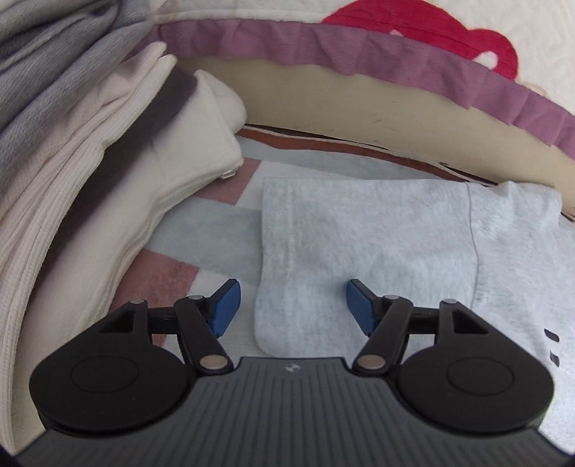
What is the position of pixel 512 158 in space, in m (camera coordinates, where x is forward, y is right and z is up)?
(0.219, 0.252, 0.074)

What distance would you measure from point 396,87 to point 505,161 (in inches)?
6.09

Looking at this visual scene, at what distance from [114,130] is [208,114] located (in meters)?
0.10

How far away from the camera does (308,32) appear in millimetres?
200

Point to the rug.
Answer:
(211, 229)

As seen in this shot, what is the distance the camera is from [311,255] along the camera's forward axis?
18.5 centimetres

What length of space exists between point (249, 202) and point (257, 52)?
0.15 meters

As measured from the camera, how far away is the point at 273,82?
253 millimetres

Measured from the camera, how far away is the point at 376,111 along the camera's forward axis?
0.808 ft

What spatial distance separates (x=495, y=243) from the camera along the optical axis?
0.19 meters

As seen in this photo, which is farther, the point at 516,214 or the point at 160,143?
the point at 516,214

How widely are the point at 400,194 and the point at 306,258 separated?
10.7cm

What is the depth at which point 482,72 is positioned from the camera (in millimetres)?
170

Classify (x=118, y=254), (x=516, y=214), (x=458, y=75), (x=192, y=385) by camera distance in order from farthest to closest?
(x=516, y=214), (x=458, y=75), (x=118, y=254), (x=192, y=385)

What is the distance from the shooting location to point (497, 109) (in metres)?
0.19

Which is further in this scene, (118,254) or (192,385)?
(118,254)

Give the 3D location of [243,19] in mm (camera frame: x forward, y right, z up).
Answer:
(201, -46, 198)

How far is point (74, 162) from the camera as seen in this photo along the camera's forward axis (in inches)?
3.59
